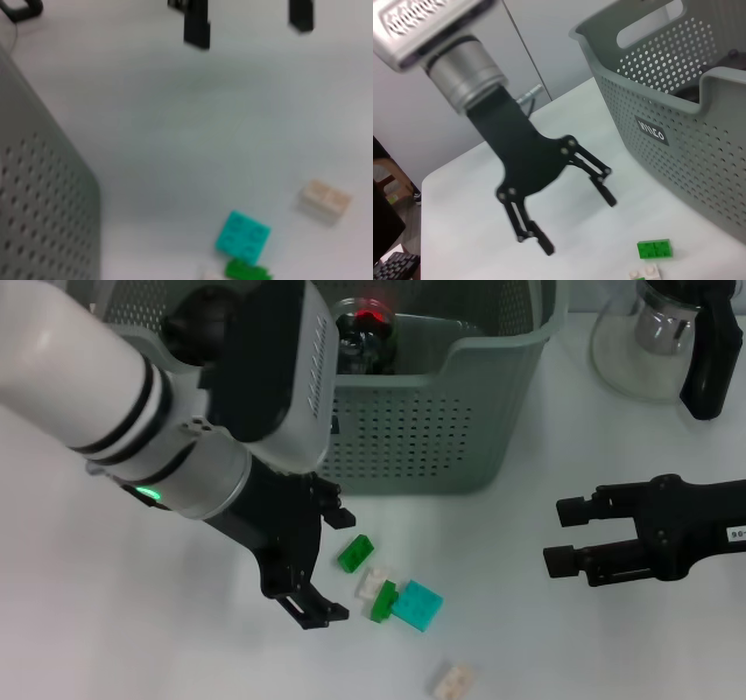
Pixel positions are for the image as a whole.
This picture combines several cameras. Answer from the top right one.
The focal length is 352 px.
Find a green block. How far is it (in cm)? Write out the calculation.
Location: (654, 249)
Endpoints: (638, 251), (671, 248)
Size in the image = √((671 - 638)² + (251 - 248)²) = 33 px
True size ≈ 3.4 cm
Distance = focal length · true size / size in the image = 352 · 3.4 / 33 = 36.3 cm
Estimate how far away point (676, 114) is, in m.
0.295
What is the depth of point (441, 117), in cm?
81.0
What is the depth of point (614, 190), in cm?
47.1
